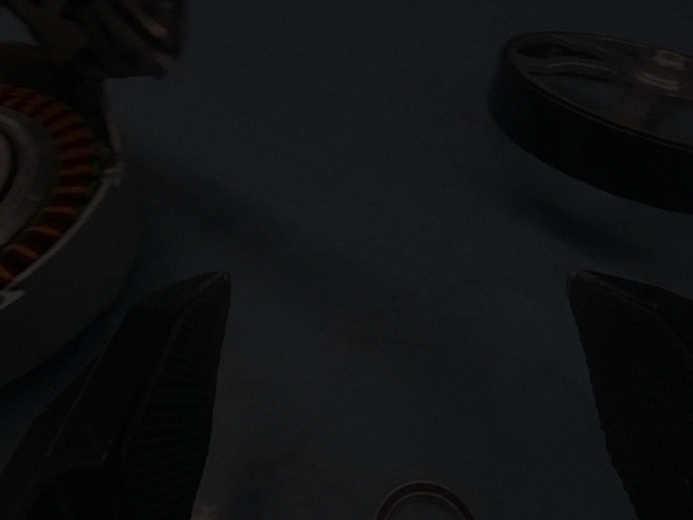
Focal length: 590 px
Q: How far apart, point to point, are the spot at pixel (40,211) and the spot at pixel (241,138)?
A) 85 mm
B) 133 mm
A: A) 85 mm
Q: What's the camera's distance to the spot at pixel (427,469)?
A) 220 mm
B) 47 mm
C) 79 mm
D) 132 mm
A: D) 132 mm
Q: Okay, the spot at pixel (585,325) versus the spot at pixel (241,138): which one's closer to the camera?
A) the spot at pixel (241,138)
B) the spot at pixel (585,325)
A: B) the spot at pixel (585,325)
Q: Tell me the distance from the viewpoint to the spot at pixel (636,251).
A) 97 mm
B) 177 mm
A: B) 177 mm
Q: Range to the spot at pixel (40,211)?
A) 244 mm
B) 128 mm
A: B) 128 mm
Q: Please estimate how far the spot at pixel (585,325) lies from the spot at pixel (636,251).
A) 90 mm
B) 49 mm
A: A) 90 mm
